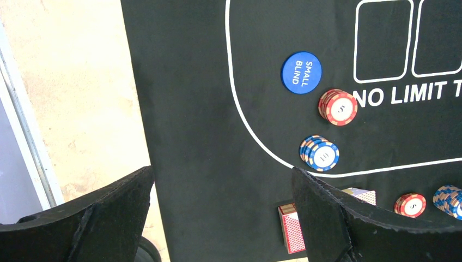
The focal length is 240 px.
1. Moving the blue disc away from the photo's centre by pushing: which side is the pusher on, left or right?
Left
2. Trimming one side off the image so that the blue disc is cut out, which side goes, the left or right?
Right
